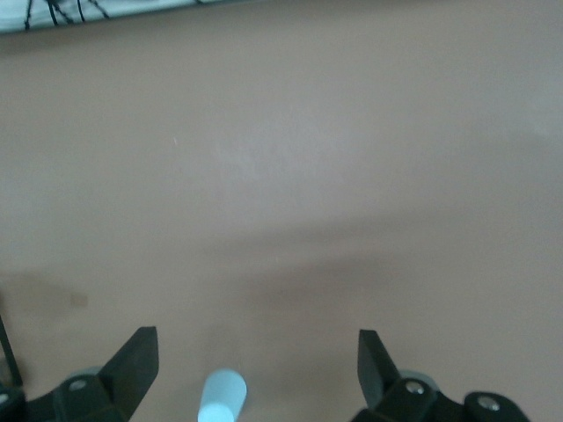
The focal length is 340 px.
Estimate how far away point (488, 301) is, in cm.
58.1
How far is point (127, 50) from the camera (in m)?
0.558
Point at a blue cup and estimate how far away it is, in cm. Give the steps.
Pixel: (220, 397)
Endpoints: (201, 393), (244, 400)
Size in the image = √((244 − 201)² + (400 − 393)²) = 44 px
True size ≈ 7.4 cm
Depth = focal length × true size ÷ size in the image = 340 × 7.4 ÷ 44 = 57.2 cm
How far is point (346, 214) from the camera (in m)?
0.573
